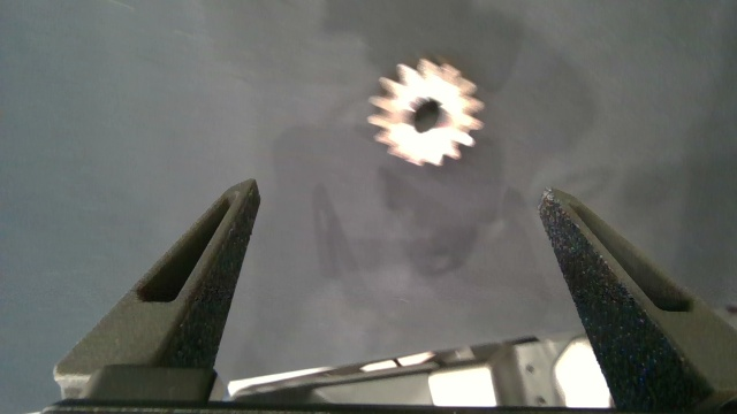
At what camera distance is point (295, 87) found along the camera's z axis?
170mm

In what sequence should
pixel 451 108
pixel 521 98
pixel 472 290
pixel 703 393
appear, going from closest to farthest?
pixel 703 393 < pixel 451 108 < pixel 521 98 < pixel 472 290

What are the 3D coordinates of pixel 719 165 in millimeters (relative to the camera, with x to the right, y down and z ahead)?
(173, -20, 183)

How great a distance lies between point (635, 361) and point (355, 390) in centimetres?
31.0

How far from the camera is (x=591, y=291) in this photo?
0.096m

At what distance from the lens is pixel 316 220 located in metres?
0.207

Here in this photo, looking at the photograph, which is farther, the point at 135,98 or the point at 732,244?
the point at 732,244

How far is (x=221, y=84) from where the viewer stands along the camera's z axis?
170 mm

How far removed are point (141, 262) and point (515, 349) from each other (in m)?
0.317

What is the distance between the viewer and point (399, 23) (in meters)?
0.154

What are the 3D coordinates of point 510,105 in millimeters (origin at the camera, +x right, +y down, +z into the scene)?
(65, -47, 171)

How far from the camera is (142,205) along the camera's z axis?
205 millimetres

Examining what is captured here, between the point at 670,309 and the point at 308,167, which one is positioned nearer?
the point at 670,309

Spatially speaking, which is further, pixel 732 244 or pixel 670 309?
pixel 732 244

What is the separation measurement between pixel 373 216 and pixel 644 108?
0.138 meters

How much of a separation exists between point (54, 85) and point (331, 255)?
15.8cm

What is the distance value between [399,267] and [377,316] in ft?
0.144

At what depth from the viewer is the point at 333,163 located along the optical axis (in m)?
0.189

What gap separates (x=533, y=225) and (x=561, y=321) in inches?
3.19

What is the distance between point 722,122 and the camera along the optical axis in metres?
0.172

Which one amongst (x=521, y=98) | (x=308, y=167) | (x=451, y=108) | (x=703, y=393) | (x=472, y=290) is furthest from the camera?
(x=472, y=290)

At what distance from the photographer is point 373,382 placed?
34.6 cm

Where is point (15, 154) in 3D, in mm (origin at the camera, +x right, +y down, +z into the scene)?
(-182, -27, 191)
